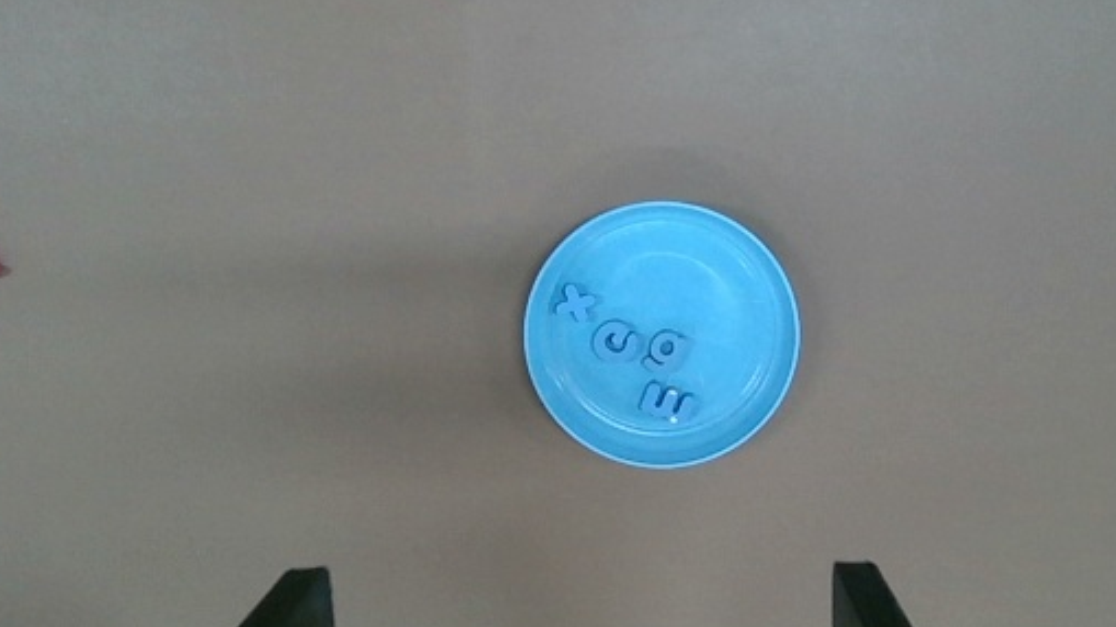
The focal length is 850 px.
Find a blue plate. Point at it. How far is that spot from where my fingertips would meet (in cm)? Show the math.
Where the fingertips would meet: at (582, 579), depth ~ 16.4 cm
Blue plate: at (661, 310), depth ~ 62.7 cm
Ahead = object depth - fingertip depth = 62.7 - 16.4 = 46.3 cm
Right of the fingertips ~ 2.8 cm
Down from the fingertips ~ -3.1 cm
Distance = sqrt(ahead**2 + right**2 + down**2) = sqrt(46.3**2 + 2.8**2 + (-3.1)**2) = 46.5 cm
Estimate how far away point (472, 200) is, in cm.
62.0
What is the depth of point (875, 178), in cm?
61.1
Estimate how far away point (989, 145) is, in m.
0.605
